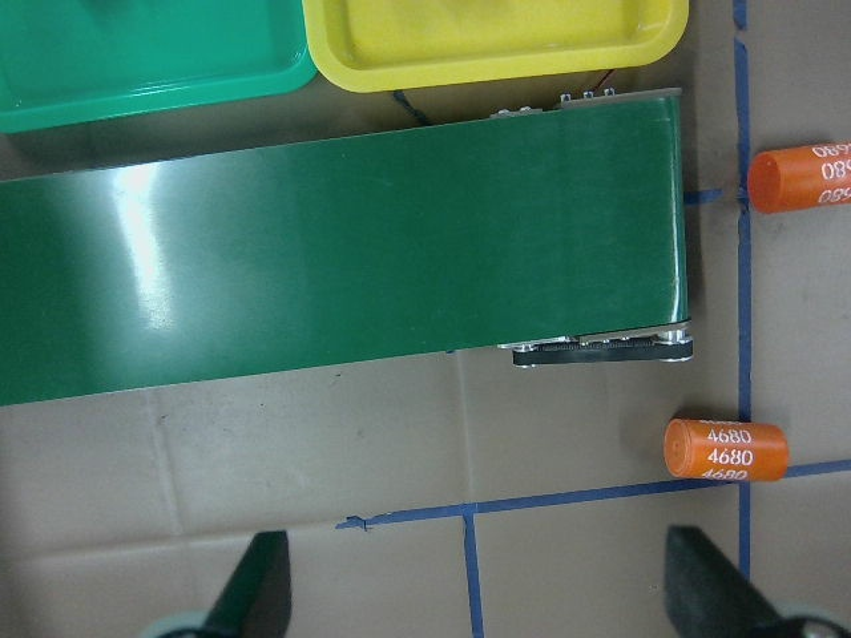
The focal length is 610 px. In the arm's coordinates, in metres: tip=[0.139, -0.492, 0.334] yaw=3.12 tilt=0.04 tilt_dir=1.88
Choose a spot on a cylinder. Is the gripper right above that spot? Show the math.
Cylinder: pixel (720, 451)
Spot straight below the gripper: (441, 352)
Offset right in the image ≈ 0.218 m
Offset up in the image ≈ -0.091 m
Image right, in the arm's axes = (cos(yaw), sin(yaw)) = (cos(3.12), sin(3.12)) = (-1.000, 0.022)
Image up, in the arm's axes = (-sin(yaw), cos(yaw)) = (-0.022, -1.000)
Move = offset right × image right + offset up × image up = 0.218 × (-1.000, 0.022) + (-0.091) × (-0.022, -1.000) = (-0.216, 0.096) m
Target = tip + move = (0.139, -0.492) + (-0.216, 0.096) = (-0.077, -0.396) m
Distance to move = √((-0.216)² + 0.096²) = 0.236 m
Lined up (within 0.02 m)? 0.236 ≥ 0.02, so no
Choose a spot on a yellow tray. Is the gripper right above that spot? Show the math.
Yellow tray: pixel (370, 45)
Spot straight below the gripper: (441, 352)
Offset right in the image ≈ -0.047 m
Offset up in the image ≈ 0.218 m
Image right, in the arm's axes = (cos(yaw), sin(yaw)) = (cos(3.12), sin(3.12)) = (-1.000, 0.022)
Image up, in the arm's axes = (-sin(yaw), cos(yaw)) = (-0.022, -1.000)
Move = offset right × image right + offset up × image up = -0.047 × (-1.000, 0.022) + 0.218 × (-0.022, -1.000) = (0.042, -0.219) m
Target = tip + move = (0.139, -0.492) + (0.042, -0.219) = (0.181, -0.711) m
Distance to move = √(0.042² + (-0.219)²) = 0.223 m
Lined up (within 0.02 m)? 0.223 ≥ 0.02, so no
